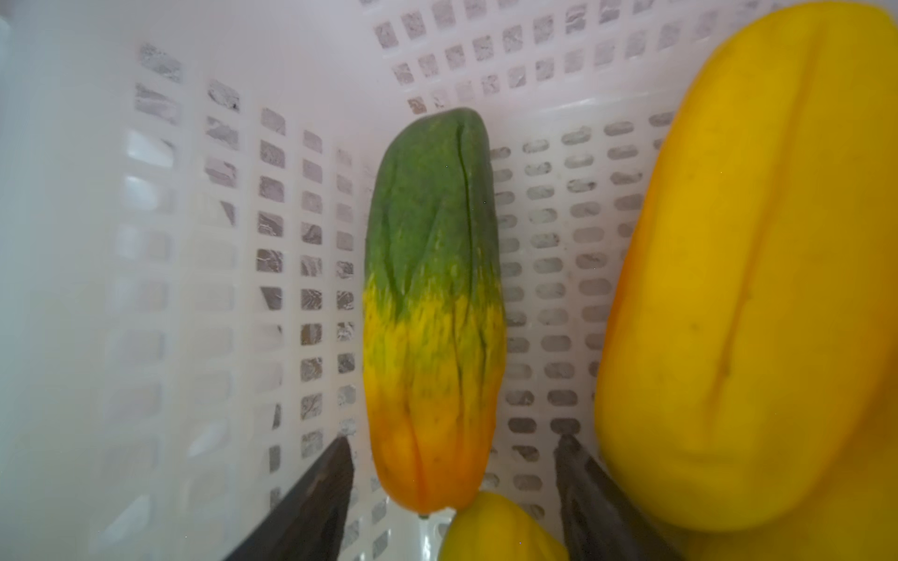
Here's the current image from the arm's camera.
> Hey, how wide's the green-to-orange fruit, in cm?
The physical width of the green-to-orange fruit comes out to 4.4 centimetres.
> Give the depth of the green-to-orange fruit relative to the camera. Answer in cm.
The green-to-orange fruit lies at roughly 9.1 centimetres from the camera.
